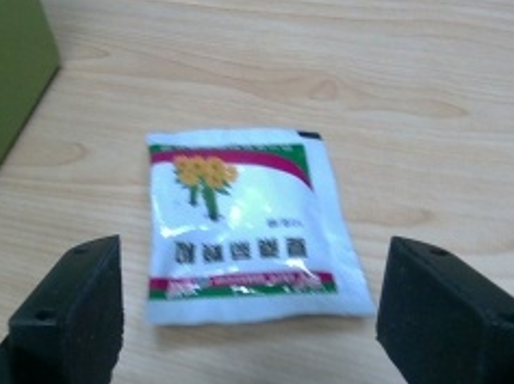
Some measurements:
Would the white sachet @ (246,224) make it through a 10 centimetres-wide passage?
yes
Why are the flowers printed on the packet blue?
The printed flowers are not blue; they are yellow-orange.
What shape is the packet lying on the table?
Roughly square
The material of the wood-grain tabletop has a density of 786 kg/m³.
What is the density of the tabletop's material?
The tabletop's material has a density of 786 kg/m³.
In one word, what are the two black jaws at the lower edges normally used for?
Gripping
